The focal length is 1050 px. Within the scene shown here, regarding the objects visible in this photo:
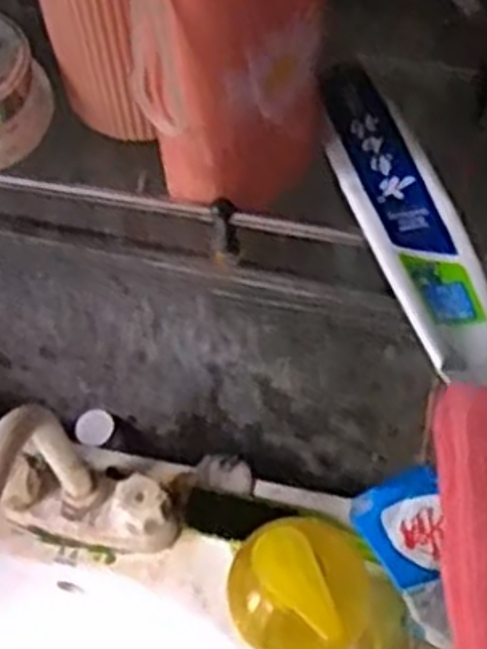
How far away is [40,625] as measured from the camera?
0.870m

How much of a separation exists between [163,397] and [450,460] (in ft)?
1.473

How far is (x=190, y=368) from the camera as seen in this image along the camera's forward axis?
75.4 centimetres

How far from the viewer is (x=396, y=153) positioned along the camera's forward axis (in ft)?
1.243

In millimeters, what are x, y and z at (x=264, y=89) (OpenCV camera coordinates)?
(7, -76, 334)

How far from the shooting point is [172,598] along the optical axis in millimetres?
797

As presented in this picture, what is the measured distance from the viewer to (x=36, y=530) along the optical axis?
79.9 cm

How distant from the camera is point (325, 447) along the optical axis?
806mm

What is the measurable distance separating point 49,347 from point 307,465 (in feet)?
0.724

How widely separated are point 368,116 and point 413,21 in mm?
67

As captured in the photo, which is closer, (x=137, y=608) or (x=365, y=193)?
(x=365, y=193)

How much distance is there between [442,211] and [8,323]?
0.451m

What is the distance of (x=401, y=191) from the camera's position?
1.215 ft

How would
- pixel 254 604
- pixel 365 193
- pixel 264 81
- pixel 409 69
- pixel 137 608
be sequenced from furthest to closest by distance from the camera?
1. pixel 137 608
2. pixel 254 604
3. pixel 409 69
4. pixel 365 193
5. pixel 264 81

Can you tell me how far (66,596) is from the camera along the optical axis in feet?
2.747

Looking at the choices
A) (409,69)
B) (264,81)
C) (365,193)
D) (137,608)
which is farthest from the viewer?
(137,608)

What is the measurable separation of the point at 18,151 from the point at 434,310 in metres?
0.171

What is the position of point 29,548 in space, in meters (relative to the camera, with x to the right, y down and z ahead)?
(-0.163, 0.170, 0.814)

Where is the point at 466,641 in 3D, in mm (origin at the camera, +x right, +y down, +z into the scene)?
(72, 102, 350)

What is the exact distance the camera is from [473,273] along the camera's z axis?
0.351 meters

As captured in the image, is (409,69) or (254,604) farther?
(254,604)

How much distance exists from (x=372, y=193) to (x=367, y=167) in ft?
0.040
